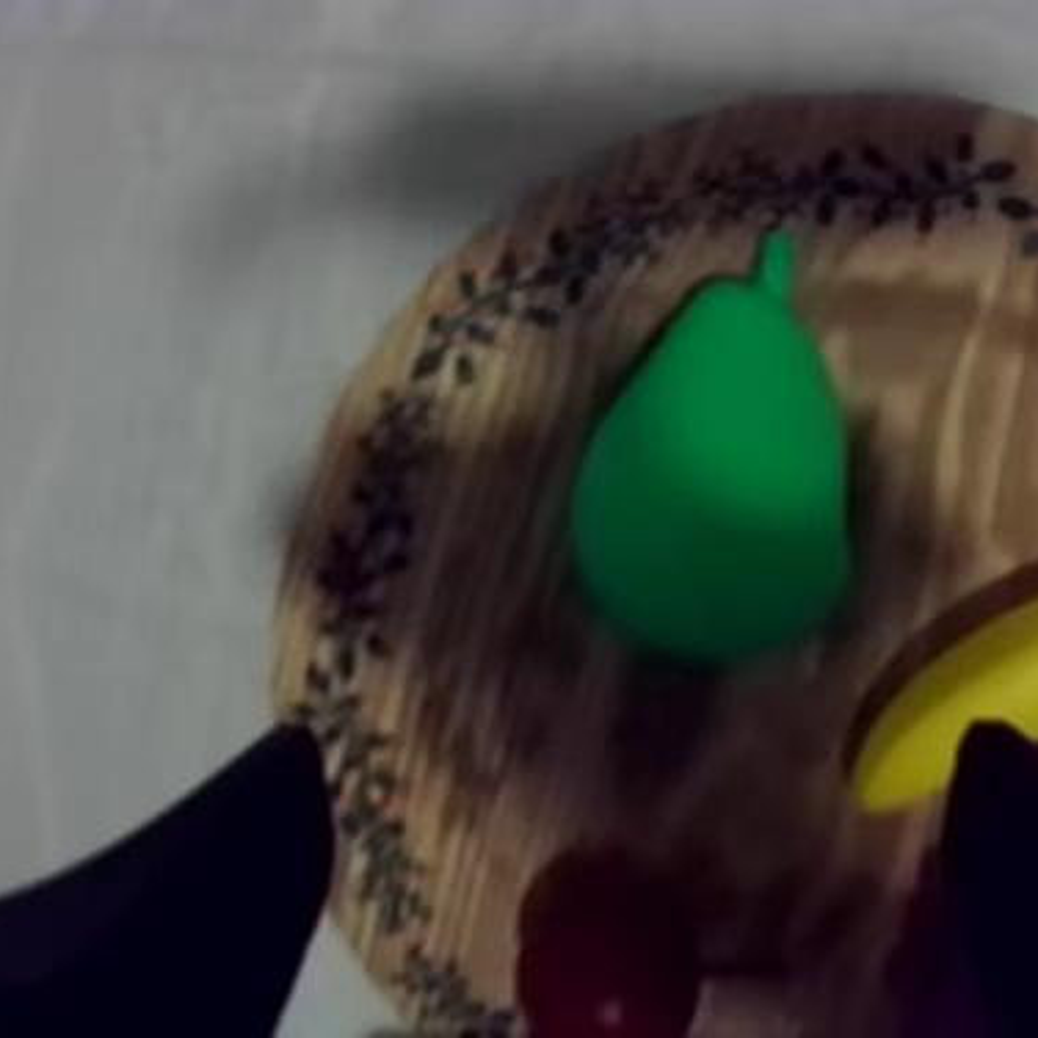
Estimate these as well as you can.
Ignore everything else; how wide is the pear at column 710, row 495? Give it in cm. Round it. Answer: 5 cm
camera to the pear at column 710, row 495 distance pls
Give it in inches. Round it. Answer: 8 in
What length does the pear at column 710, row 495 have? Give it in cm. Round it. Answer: 8 cm
